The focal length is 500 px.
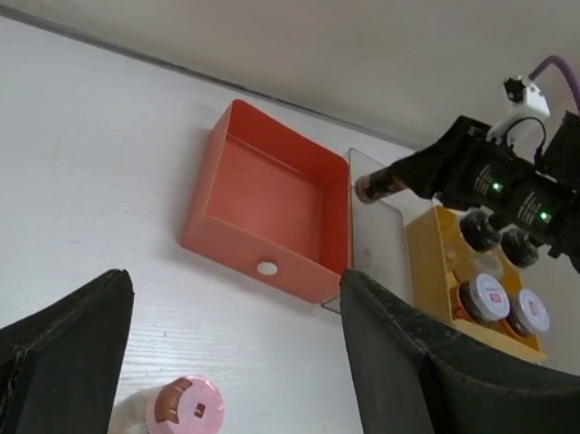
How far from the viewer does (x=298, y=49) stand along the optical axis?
70.5 centimetres

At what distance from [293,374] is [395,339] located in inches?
18.18

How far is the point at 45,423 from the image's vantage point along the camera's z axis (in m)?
0.084

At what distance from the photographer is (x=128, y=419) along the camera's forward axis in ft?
1.337

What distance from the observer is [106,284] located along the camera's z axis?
0.124 m

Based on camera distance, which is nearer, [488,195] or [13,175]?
[13,175]

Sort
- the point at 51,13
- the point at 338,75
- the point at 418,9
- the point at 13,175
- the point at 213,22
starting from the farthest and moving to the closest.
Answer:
the point at 338,75 → the point at 418,9 → the point at 213,22 → the point at 51,13 → the point at 13,175

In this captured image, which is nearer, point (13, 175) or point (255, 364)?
point (13, 175)

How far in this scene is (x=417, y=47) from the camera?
29.57 inches

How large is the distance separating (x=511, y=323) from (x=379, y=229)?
216 mm

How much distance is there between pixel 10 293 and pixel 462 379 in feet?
1.391

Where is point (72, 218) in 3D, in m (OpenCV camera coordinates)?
(-0.211, 0.001, 0.467)

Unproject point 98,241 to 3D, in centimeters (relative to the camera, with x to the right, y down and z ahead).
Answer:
(-18.6, 2.4, 47.3)

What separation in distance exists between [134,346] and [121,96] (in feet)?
0.994

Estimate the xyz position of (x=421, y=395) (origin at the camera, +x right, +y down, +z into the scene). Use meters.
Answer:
(0.021, 0.028, 0.079)

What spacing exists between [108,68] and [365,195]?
1.193 feet

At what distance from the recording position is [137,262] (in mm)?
486

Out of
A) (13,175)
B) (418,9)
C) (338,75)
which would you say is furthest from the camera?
(338,75)

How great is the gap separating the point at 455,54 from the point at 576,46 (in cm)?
21.0

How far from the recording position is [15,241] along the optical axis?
1.394 feet

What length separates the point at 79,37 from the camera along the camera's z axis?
589mm

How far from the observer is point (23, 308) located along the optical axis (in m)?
0.401

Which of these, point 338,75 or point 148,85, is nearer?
point 148,85
